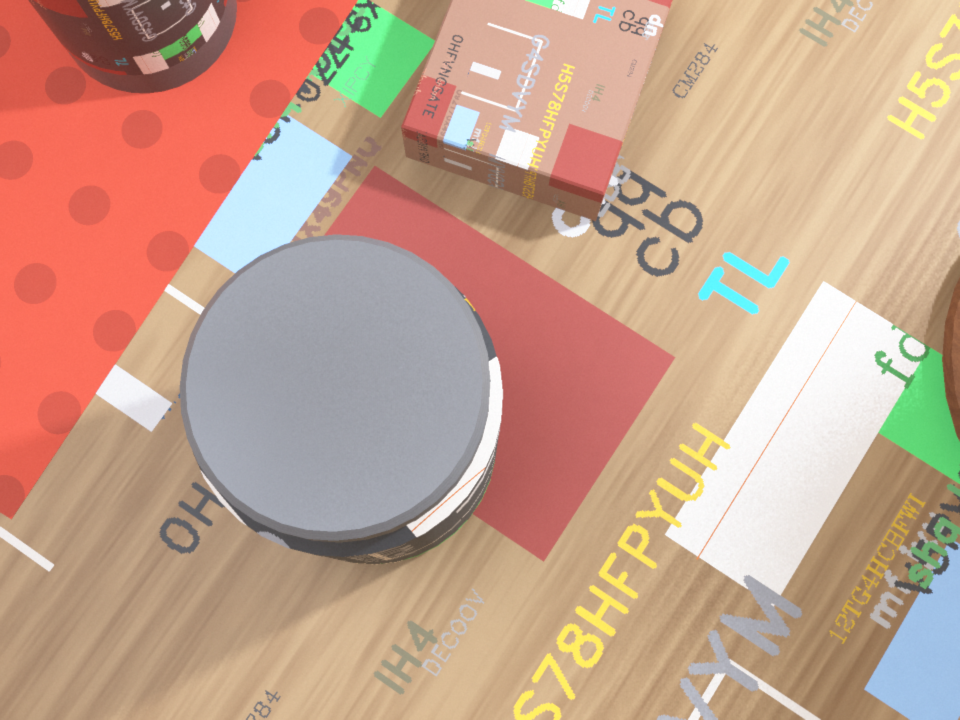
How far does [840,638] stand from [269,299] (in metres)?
0.22

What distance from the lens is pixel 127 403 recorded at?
15.24 inches

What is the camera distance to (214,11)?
1.283 feet

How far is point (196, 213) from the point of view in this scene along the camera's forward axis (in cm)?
40.0

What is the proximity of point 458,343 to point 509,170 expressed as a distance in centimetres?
12.6

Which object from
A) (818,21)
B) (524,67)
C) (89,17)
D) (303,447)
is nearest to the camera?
(303,447)

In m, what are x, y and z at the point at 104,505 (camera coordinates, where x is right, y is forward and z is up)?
(-0.127, 0.380, -0.049)

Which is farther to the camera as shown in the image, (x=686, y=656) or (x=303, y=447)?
(x=686, y=656)

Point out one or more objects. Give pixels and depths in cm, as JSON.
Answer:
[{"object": "jar", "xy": [343, 400], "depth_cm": 26.9}]

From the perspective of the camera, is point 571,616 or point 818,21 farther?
point 818,21

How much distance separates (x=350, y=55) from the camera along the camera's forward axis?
413 mm

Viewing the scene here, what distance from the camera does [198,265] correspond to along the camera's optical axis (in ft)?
1.30

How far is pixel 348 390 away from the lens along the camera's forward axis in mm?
269

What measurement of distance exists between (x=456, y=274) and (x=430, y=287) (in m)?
0.12

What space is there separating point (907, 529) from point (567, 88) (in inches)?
7.40

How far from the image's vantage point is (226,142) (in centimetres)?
40.6

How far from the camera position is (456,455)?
26.6 centimetres

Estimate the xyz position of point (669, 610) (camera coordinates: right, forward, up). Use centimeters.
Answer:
(6.3, 37.4, -8.3)
